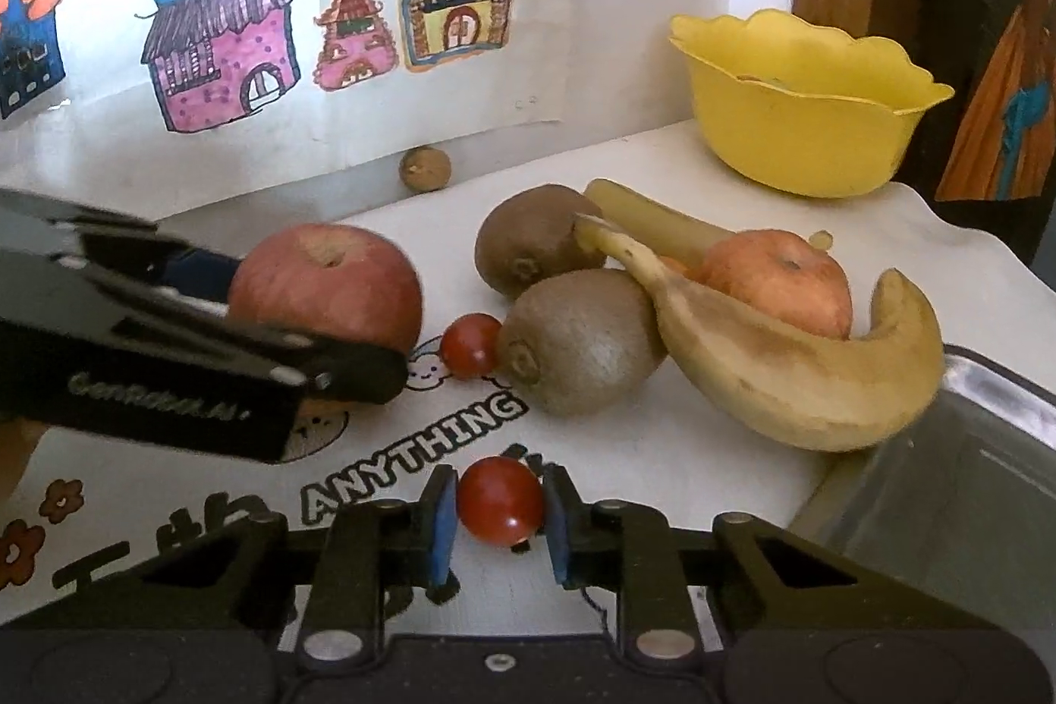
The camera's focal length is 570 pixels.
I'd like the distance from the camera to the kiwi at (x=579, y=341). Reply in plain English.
The depth of the kiwi at (x=579, y=341) is 17.3cm.
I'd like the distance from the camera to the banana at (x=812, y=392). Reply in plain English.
The depth of the banana at (x=812, y=392) is 14.7cm.
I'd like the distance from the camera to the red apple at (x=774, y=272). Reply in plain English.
The depth of the red apple at (x=774, y=272) is 18.4cm.
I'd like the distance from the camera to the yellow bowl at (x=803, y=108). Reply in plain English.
The depth of the yellow bowl at (x=803, y=108) is 28.5cm.
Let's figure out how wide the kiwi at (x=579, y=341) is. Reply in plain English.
The true width of the kiwi at (x=579, y=341) is 5.4cm.
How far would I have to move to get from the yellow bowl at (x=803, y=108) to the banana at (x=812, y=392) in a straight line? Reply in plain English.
As the crow flies, the yellow bowl at (x=803, y=108) to the banana at (x=812, y=392) is 22.8cm.
